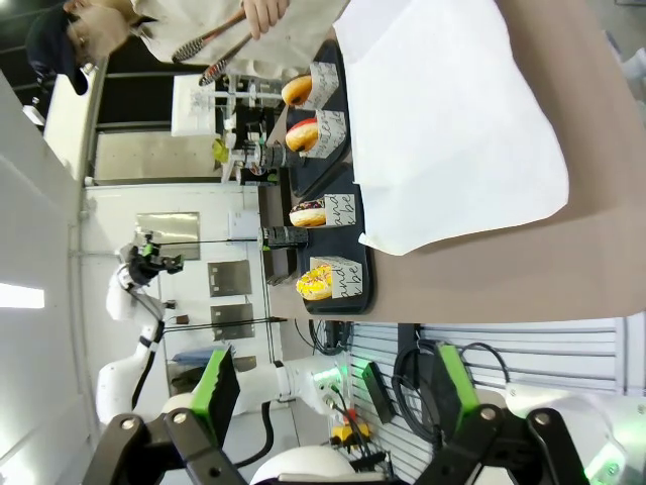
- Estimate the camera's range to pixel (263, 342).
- 3.33 metres.
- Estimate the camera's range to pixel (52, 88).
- 2.85 metres.
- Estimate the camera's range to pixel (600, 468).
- 0.26 metres.
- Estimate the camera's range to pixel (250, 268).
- 3.40 metres.
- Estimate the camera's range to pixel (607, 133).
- 0.20 metres.
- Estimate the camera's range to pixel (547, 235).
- 0.27 metres.
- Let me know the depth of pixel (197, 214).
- 3.37 metres.
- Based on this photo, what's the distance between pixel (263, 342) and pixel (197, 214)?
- 1.35 metres.
